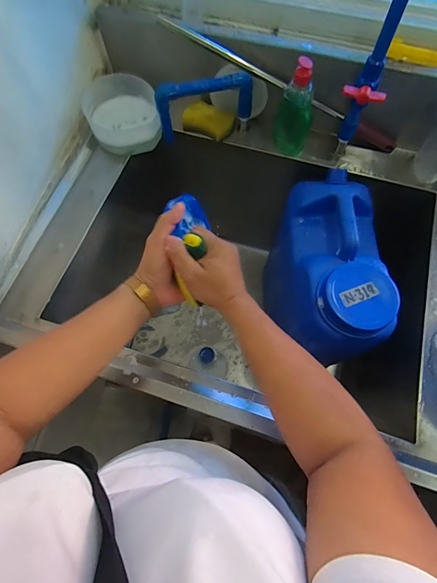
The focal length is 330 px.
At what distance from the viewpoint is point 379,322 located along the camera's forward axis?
490 mm

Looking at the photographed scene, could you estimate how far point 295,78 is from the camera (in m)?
0.551

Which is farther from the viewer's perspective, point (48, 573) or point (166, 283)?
point (166, 283)

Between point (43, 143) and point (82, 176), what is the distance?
93 millimetres

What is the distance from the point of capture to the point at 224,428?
1.289 meters

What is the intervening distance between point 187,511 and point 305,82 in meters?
0.619

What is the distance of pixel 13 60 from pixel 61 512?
0.574 metres

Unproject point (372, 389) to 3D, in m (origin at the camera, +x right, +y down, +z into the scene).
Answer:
(0.345, 0.220, 0.739)

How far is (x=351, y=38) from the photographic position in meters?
0.600

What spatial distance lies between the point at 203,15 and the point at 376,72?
0.347 meters

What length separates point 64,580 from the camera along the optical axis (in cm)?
18.2

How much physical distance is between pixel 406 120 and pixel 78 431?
4.062ft

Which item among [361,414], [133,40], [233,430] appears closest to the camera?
[361,414]

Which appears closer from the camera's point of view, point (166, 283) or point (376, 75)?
point (166, 283)

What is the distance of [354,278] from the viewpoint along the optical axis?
51.9 cm

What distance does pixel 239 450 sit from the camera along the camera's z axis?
1.250 metres

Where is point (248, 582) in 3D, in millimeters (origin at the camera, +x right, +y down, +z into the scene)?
(16, 152, 172)

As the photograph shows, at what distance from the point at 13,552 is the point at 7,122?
53.0cm

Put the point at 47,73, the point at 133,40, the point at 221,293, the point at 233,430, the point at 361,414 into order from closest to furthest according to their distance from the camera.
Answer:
the point at 361,414
the point at 221,293
the point at 47,73
the point at 133,40
the point at 233,430

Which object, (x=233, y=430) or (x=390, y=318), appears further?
(x=233, y=430)

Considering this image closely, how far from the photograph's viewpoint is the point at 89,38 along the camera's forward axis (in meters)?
0.631

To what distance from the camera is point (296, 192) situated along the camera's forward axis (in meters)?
0.626

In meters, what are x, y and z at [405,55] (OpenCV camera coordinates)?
(0.312, -0.394, 0.549)
